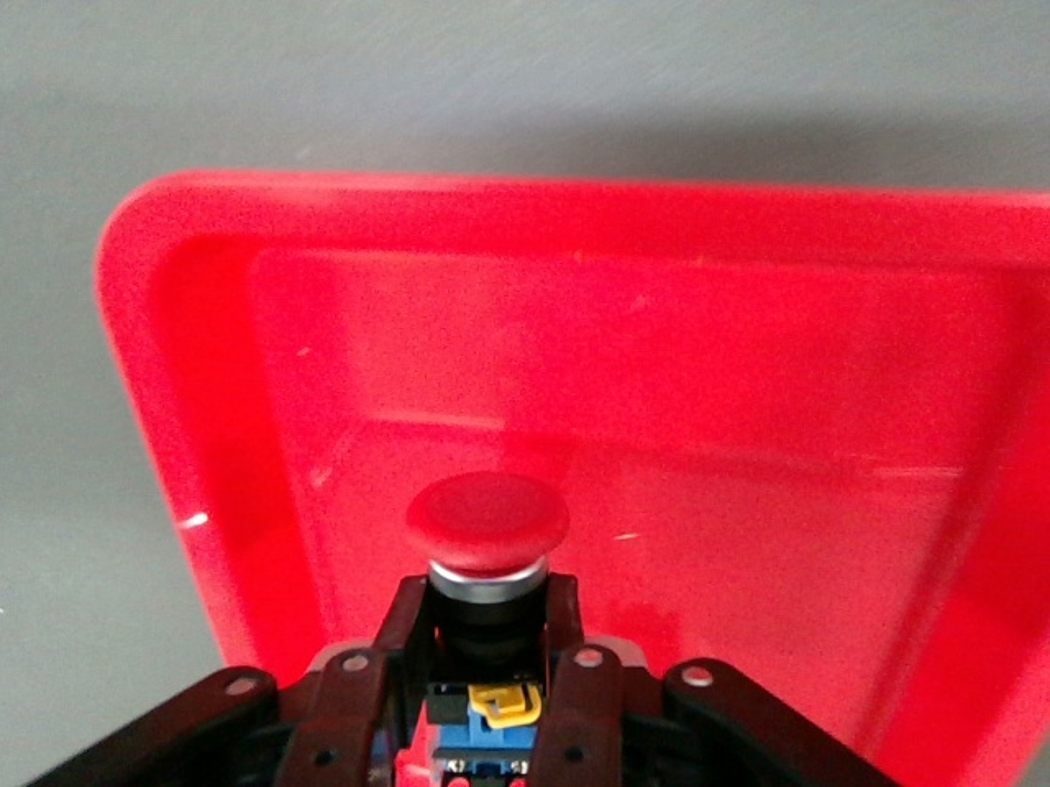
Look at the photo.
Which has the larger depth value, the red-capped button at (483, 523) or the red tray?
the red tray
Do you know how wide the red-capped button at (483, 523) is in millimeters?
roughly 36 millimeters
